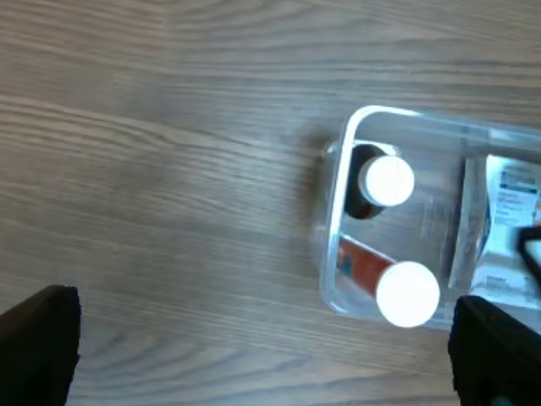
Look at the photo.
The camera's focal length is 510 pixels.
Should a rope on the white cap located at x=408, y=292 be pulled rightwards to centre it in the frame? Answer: No
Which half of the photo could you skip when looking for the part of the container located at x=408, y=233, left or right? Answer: Left
